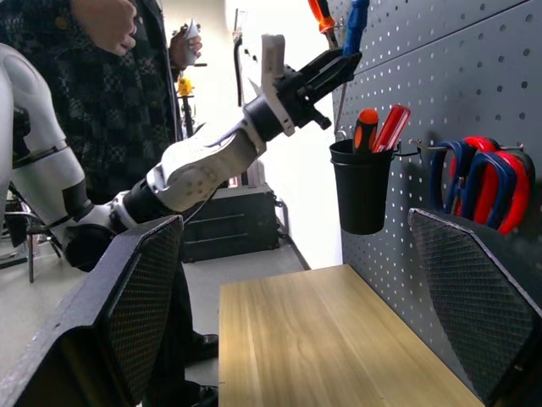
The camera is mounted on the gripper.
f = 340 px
Operator: Depth estimate for point [159, 332], please.
1: 8.2cm
2: 5.5cm
3: 12.3cm
4: 18.5cm
Robot: 1
Operator: I need to know which of point [409, 79] and point [395, 309] is farther from the camera.
1: point [395, 309]
2: point [409, 79]
Robot: 1
Operator: Report the depth value at point [163, 184].
1: 71.6cm
2: 36.1cm
Robot: 2
Operator: Estimate how far from the lens point [414, 84] is.
1: 57.5cm
2: 41.0cm
Robot: 2
Operator: Measure point [395, 309] to point [462, 181], straight line.
1: 61.3cm
2: 34.2cm
3: 110.0cm
4: 197.2cm
Robot: 2
Operator: Which is further off, point [462, 181] or point [284, 325]?
1: point [284, 325]
2: point [462, 181]
Robot: 1
Operator: What distance is there between point [284, 325] and point [159, 332]?
1: 12.4cm
2: 50.3cm
3: 25.0cm
4: 101.2cm
Robot: 2
